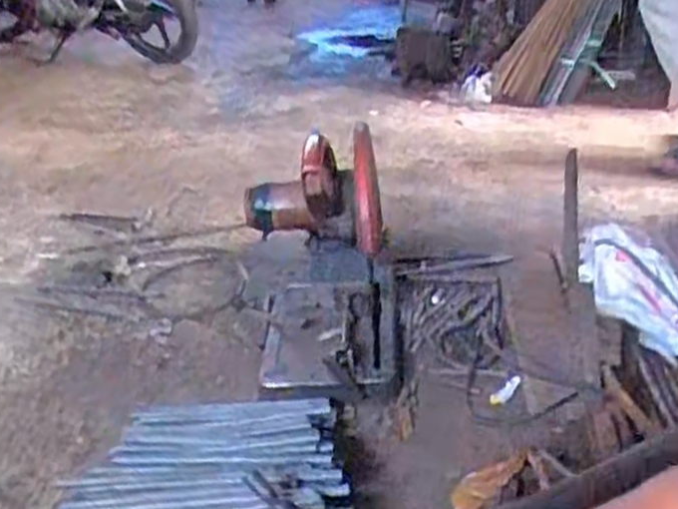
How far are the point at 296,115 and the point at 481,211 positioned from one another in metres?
0.785

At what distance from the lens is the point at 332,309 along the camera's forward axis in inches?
60.52

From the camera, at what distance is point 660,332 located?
1442 mm

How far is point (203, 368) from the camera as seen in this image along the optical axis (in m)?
1.586

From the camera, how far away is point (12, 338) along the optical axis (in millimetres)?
1741

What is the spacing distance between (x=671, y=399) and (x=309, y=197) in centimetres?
71.4

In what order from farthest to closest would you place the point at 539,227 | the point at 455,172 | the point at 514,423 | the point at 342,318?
the point at 455,172 > the point at 539,227 > the point at 342,318 > the point at 514,423

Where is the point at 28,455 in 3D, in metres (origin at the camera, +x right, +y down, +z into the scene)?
(-0.555, 0.359, 1.411)

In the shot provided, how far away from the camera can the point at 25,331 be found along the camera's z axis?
5.784 feet

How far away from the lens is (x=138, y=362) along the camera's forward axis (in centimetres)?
163.5

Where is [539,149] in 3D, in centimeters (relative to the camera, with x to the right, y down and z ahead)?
(60.3, -31.6, 239.4)

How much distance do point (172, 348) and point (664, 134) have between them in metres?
1.685

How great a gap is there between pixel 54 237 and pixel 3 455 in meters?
0.882

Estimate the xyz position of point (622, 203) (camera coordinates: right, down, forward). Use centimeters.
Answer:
(73.6, -13.3, 207.5)

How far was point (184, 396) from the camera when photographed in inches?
58.28

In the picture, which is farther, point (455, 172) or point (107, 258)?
point (455, 172)

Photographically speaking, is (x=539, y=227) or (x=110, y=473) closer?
(x=110, y=473)

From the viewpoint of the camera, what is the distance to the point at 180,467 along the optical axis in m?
1.164

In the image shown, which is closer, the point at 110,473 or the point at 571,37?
the point at 110,473

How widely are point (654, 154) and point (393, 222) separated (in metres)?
0.891

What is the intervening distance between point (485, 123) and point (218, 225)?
38.07 inches

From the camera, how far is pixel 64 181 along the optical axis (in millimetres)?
2550

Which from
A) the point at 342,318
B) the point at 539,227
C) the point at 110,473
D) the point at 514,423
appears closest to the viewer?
the point at 110,473
